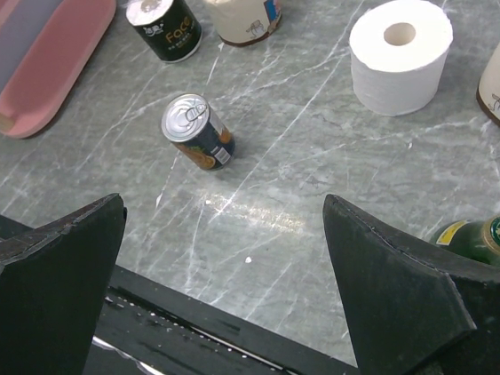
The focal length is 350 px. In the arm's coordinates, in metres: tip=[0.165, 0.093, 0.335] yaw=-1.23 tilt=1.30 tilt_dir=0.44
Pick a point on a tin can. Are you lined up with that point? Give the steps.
Tin can: pixel (191, 125)
Spot straight below the gripper: (324, 274)
Gap right in the picture: about -0.140 m
Gap up in the picture: about 0.181 m
Picture right, in the arm's axes = (cos(yaw), sin(yaw)) = (cos(-1.23), sin(-1.23)) = (0.334, -0.942)
Picture up, in the arm's axes = (-sin(yaw), cos(yaw)) = (0.942, 0.334)
Move = gap right * picture right + gap up * picture up = -0.140 * (0.334, -0.942) + 0.181 * (0.942, 0.334) = (0.124, 0.192) m
New position = tip + move = (0.165, 0.093) + (0.124, 0.192) = (0.289, 0.285) m
Distance to move = sqrt(0.124^2 + 0.192^2) = 0.229 m
Lined up (within 0.02 m)? 0.229 >= 0.02, so no
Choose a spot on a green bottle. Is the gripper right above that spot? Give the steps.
Green bottle: pixel (480, 241)
Spot straight below the gripper: (324, 274)
Gap right in the picture: about 0.136 m
Gap up in the picture: about 0.006 m
Picture right, in the arm's axes = (cos(yaw), sin(yaw)) = (cos(-1.23), sin(-1.23)) = (0.334, -0.942)
Picture up, in the arm's axes = (-sin(yaw), cos(yaw)) = (0.942, 0.334)
Move = gap right * picture right + gap up * picture up = 0.136 * (0.334, -0.942) + 0.006 * (0.942, 0.334) = (0.051, -0.126) m
New position = tip + move = (0.165, 0.093) + (0.051, -0.126) = (0.216, -0.033) m
Distance to move = sqrt(0.051^2 + (-0.126)^2) = 0.136 m
Lined up (within 0.02 m)? 0.136 >= 0.02, so no
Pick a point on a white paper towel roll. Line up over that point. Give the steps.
White paper towel roll: pixel (400, 41)
Spot straight below the gripper: (324, 274)
Gap right in the picture: about 0.131 m
Gap up in the picture: about 0.267 m
Picture right, in the arm's axes = (cos(yaw), sin(yaw)) = (cos(-1.23), sin(-1.23)) = (0.334, -0.942)
Picture up, in the arm's axes = (-sin(yaw), cos(yaw)) = (0.942, 0.334)
Move = gap right * picture right + gap up * picture up = 0.131 * (0.334, -0.942) + 0.267 * (0.942, 0.334) = (0.295, -0.034) m
New position = tip + move = (0.165, 0.093) + (0.295, -0.034) = (0.460, 0.059) m
Distance to move = sqrt(0.295^2 + (-0.034)^2) = 0.297 m
Already lined up (within 0.02 m)? 0.297 >= 0.02, so no
